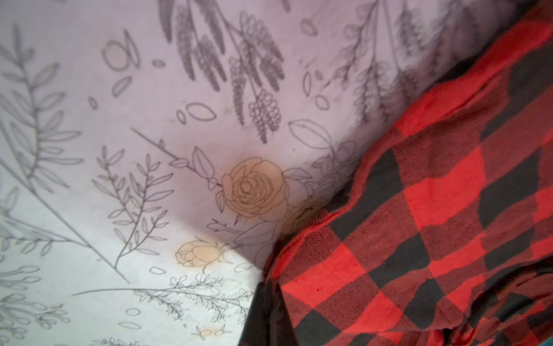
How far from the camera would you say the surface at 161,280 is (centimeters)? 9.0 cm
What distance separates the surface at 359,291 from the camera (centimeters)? 12.1 cm
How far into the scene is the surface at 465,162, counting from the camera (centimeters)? 8.7 cm
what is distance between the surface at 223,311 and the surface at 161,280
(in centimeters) 4.5 cm
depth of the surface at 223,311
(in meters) 0.115 m
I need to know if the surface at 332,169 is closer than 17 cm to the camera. yes
